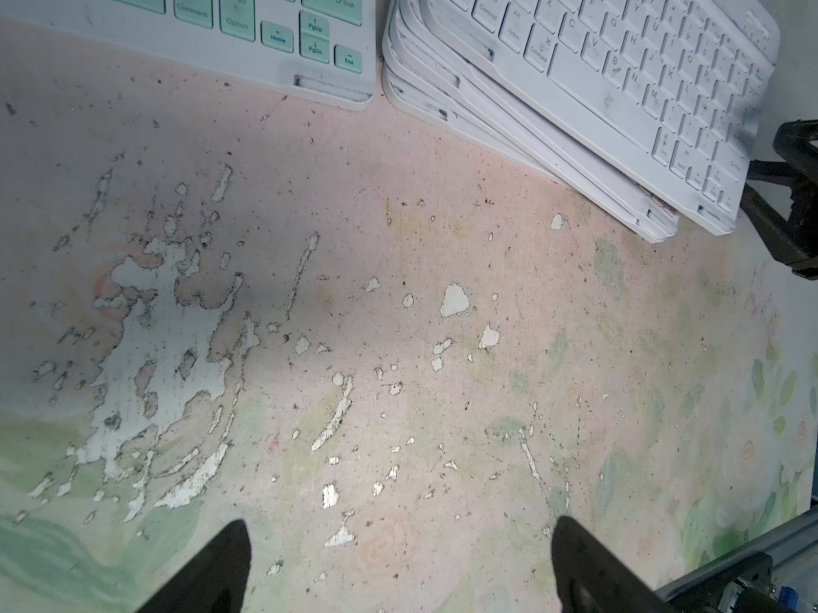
> Should the TCP slide left or right to align with the white keyboard at pixel <648, 75>?
A) right
B) left
A
> From the tips of the fingers, how far forward along the approach axis is the white keyboard at pixel <648, 75>?
A) 7.4 inches
B) 2.6 inches
C) 4.4 inches
A
> by how far is the white keyboard at pixel <648, 75> above or below the gripper axis in the wrist cam image
A) down 4.6 inches
B) up 4.6 inches
B
